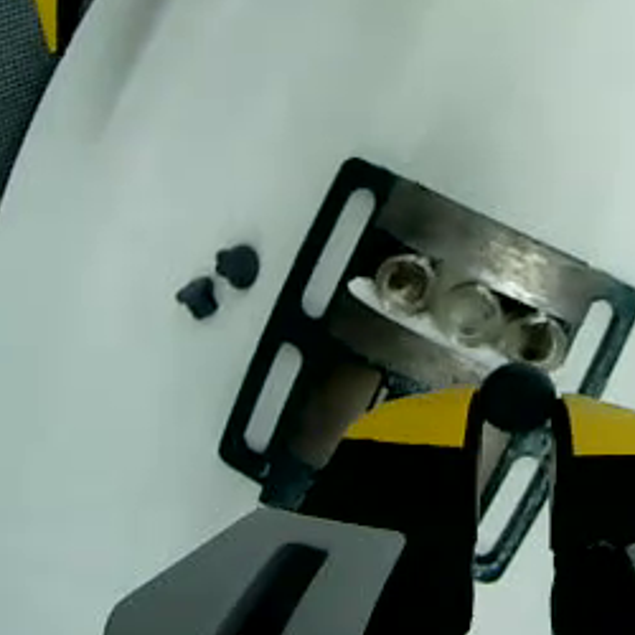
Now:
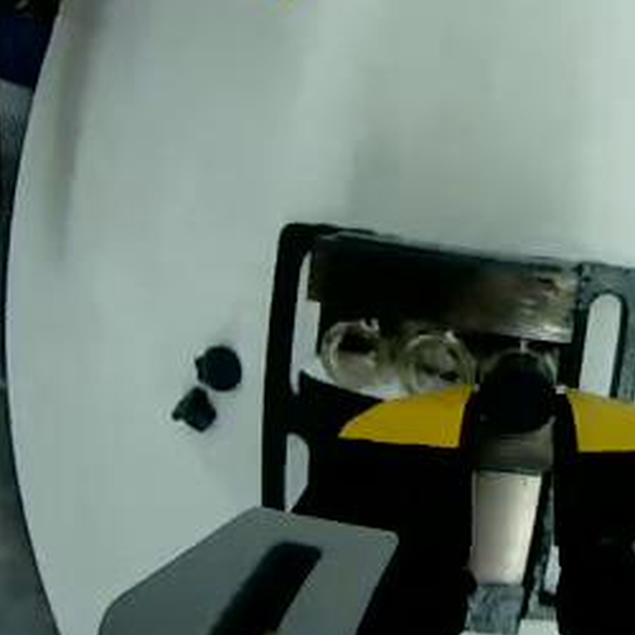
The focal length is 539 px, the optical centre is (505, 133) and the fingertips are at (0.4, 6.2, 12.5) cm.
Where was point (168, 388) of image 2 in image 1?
[179, 270]
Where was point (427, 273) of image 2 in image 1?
[475, 233]
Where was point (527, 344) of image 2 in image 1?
[546, 316]
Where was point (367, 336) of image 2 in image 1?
[421, 274]
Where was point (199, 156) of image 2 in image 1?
[281, 70]
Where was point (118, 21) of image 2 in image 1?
out of view
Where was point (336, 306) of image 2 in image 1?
[393, 243]
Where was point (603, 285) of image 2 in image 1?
[603, 292]
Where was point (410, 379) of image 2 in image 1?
[444, 324]
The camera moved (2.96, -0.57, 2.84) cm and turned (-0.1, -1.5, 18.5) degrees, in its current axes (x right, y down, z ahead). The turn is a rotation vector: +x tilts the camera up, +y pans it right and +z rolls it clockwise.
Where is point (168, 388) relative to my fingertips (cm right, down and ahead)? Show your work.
In image 1: (179, 270)
Lens distortion: too large to triangulate
Estimated depth ~ 17.8 cm
Right of the camera ~ -14.4 cm
Down from the camera ~ 10.9 cm
Offset = (right, down, depth) - fingertips = (-14.4, 10.9, 17.8) - (0.4, 6.2, 12.5) = (-14.8, 4.7, 5.3) cm
Would closing now pinch that exact spot? no
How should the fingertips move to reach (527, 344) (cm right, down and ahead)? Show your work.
In image 1: (546, 316)
Lens distortion: small
Corrected for the turn = (546, 316) rotated by (0.1, 1.5, -18.5) degrees = (616, 291)
Disparity in x = 616 - 527 = 89 px
Pixels from centre = 616 - 505 = 111 px
Depth = (focal length * move right - pixels from centre * move ahead) / disparity = (539 * 2.96 - 111 * 2.84) / 89 = (1595.44 - 315.24) / 89 = 1280.2 / 89 = 14.4 cm
Right of the camera ~ 0.6 cm
Down from the camera ~ 6.0 cm
Offset = (right, down, depth) - fingertips = (0.6, 6.0, 14.4) - (0.4, 6.2, 12.5) = (0.2, -0.2, 1.9) cm
Would closing now pinch that exact spot? no
